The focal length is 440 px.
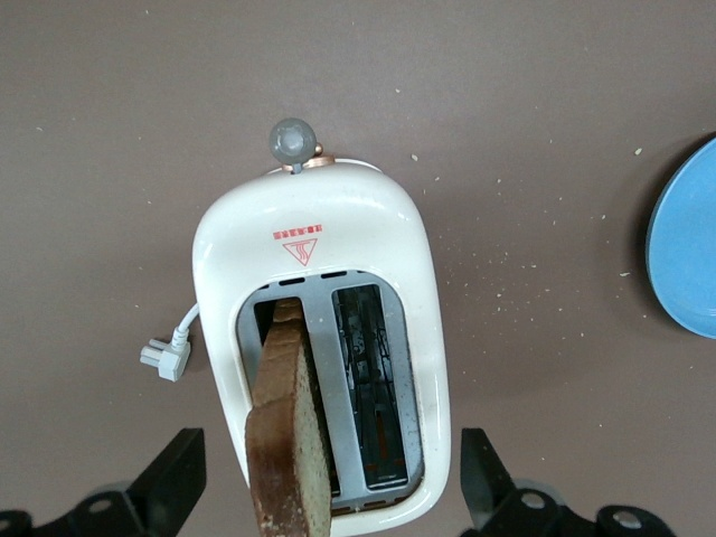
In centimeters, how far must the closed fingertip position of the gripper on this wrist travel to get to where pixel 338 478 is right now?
11.1

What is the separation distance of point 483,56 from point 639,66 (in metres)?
0.132

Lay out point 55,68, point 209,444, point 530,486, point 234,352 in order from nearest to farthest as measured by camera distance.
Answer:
point 234,352, point 55,68, point 209,444, point 530,486

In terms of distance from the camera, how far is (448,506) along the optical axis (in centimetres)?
46.4

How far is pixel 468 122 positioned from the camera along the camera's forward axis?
1.186 feet

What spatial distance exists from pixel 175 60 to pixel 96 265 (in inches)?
7.28

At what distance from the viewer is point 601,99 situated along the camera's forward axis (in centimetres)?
36.2

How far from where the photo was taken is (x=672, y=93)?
364 millimetres

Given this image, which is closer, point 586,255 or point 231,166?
point 231,166

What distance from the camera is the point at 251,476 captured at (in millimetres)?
171

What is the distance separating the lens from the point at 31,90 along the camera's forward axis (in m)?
0.337

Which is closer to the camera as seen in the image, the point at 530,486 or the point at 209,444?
the point at 209,444

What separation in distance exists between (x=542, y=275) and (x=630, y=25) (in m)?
0.216

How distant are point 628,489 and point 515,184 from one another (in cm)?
36.4

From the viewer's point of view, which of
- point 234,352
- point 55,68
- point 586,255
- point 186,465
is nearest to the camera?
point 186,465

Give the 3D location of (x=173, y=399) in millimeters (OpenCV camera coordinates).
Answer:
(-179, 121, 412)

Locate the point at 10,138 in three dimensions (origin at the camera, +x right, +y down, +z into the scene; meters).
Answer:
(-0.282, -0.109, 0.346)

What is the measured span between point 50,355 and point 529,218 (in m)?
0.452

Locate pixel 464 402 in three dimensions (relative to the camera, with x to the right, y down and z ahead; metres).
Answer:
(0.103, 0.128, 0.431)

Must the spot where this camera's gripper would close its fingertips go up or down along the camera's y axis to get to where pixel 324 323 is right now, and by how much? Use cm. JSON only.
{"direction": "up", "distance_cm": 3.5}

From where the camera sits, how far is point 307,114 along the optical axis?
1.159ft

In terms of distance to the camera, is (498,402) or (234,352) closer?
(234,352)

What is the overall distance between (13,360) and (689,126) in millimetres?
637

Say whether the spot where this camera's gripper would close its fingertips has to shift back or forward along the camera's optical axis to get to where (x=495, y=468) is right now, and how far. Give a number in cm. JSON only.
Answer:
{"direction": "back", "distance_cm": 4.4}

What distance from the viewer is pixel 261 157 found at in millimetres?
360

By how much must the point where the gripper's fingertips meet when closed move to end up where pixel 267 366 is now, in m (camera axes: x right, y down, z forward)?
(-0.035, -0.017, 0.047)

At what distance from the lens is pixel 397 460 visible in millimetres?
267
